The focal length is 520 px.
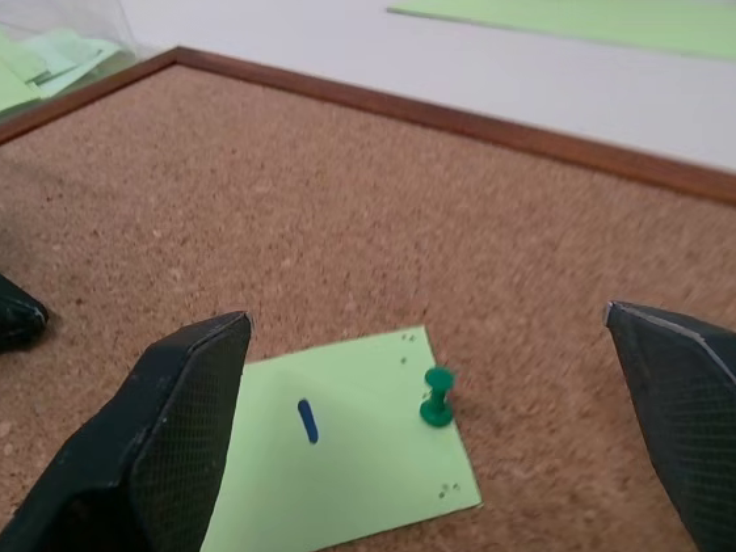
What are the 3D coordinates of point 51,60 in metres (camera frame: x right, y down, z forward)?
(-0.202, -0.138, 0.331)

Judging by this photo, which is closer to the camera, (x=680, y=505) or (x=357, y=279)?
(x=680, y=505)

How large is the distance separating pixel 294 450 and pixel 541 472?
0.180 ft

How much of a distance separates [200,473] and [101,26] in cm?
36.6

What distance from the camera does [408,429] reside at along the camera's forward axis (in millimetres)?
120

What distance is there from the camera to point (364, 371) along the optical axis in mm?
133

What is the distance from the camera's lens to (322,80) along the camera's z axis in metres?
0.262

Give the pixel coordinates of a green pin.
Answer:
(436, 397)

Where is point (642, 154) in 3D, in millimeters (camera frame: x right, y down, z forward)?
(103, -46, 190)

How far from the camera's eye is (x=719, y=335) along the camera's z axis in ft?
0.240

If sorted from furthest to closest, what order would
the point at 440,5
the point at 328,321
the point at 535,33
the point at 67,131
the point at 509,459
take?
the point at 440,5 > the point at 535,33 > the point at 67,131 > the point at 328,321 > the point at 509,459

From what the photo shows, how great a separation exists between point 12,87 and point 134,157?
147 mm

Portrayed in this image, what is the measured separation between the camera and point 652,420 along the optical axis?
0.274 ft

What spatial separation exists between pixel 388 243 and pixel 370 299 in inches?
1.01

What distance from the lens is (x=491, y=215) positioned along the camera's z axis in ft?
0.574

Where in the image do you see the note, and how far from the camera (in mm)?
(340, 460), 116 mm

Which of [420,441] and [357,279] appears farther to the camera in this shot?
[357,279]

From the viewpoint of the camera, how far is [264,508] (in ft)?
0.361

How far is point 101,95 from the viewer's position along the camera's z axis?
0.277 metres
